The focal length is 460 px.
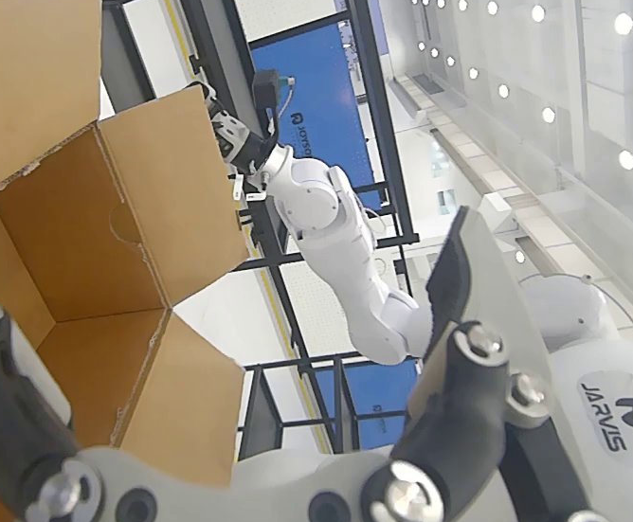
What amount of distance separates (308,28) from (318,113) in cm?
54.9

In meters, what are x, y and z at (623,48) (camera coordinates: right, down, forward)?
(2.834, -1.940, 4.316)

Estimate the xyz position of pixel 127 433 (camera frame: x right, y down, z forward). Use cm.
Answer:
(-15.7, 14.5, 37.8)

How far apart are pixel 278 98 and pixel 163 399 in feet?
1.229

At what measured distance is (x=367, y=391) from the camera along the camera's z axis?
3595 millimetres

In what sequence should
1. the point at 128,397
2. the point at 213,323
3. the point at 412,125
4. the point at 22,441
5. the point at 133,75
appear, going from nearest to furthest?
the point at 22,441, the point at 128,397, the point at 133,75, the point at 213,323, the point at 412,125

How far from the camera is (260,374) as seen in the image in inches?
76.13

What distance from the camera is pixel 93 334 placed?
1.590 feet

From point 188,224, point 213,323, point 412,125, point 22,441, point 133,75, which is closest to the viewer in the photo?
point 22,441

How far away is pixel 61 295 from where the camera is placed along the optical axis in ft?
1.637

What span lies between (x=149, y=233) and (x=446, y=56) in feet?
21.920

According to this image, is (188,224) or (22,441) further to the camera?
(188,224)

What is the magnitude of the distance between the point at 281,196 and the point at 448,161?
19.567 ft

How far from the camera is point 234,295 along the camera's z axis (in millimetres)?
3015

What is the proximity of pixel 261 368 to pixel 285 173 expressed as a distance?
1.452 metres

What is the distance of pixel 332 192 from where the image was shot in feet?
2.117

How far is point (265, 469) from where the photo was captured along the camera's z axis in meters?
0.613

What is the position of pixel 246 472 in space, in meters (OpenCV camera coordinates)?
(-0.091, 0.271, 0.615)

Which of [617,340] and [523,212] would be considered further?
[523,212]

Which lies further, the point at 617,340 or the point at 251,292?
the point at 251,292

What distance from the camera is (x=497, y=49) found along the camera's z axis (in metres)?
5.657

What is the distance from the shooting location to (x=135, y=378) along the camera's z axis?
42.0cm

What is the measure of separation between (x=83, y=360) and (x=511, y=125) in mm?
6416
